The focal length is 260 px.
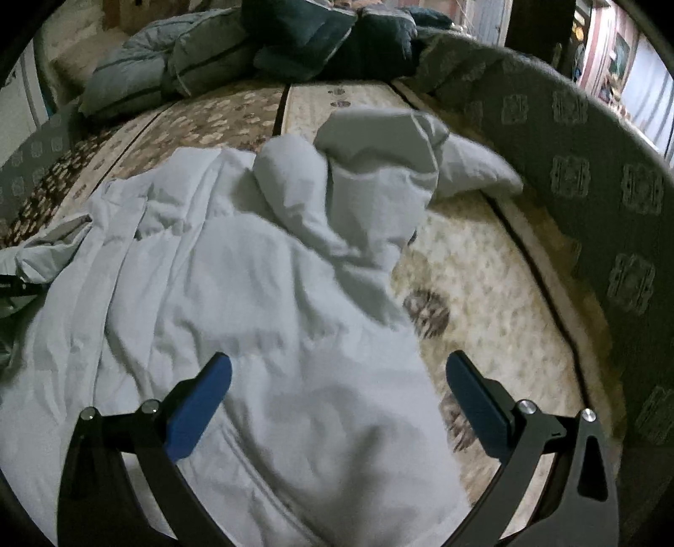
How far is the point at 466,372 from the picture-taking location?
3.50 inches

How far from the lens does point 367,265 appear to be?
7.56 inches

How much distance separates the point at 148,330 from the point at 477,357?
26.9cm

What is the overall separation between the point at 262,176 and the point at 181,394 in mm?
216

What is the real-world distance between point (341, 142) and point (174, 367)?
0.878 ft

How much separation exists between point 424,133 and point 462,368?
209 millimetres

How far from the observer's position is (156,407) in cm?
6.2

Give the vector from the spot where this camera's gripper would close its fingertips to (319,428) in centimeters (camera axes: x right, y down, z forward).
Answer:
(-1.1, 4.7, -0.5)

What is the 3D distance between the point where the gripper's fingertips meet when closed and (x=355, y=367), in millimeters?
27

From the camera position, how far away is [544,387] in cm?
17.1

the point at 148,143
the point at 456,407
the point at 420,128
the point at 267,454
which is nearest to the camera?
the point at 267,454

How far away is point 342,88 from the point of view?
1.886 feet

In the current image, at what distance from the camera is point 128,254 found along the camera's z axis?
0.634 feet

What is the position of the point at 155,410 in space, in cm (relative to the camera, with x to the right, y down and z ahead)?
(-5.9, 4.4, 6.1)

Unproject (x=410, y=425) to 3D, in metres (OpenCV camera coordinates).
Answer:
(0.042, 0.085, 0.126)

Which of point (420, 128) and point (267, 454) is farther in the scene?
point (420, 128)

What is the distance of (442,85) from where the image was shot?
485mm

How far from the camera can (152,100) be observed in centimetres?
58.6

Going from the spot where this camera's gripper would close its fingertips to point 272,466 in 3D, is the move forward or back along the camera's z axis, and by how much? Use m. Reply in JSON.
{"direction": "back", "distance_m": 0.019}

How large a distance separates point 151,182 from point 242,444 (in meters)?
0.327

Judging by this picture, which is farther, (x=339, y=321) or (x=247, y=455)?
(x=339, y=321)

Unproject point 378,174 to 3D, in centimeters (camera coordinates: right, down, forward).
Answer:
(3.6, -8.9, 21.3)

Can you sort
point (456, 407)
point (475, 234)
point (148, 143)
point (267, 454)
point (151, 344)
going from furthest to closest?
point (148, 143) → point (475, 234) → point (456, 407) → point (151, 344) → point (267, 454)

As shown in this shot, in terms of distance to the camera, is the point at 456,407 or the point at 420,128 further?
the point at 420,128

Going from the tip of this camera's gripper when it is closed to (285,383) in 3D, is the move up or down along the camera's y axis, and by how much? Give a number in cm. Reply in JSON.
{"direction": "down", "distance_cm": 2.8}

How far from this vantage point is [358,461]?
0.364 feet

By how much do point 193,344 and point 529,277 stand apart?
33.4 cm
